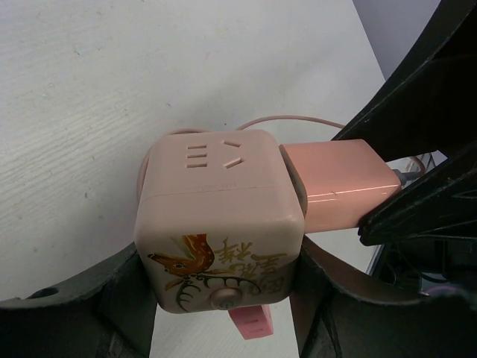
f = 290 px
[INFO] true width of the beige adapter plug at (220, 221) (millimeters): 54
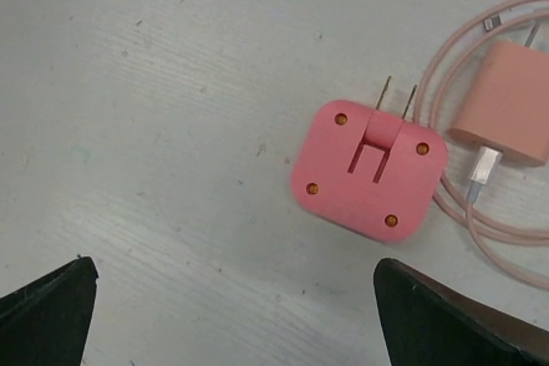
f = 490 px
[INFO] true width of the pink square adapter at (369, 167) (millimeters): 64
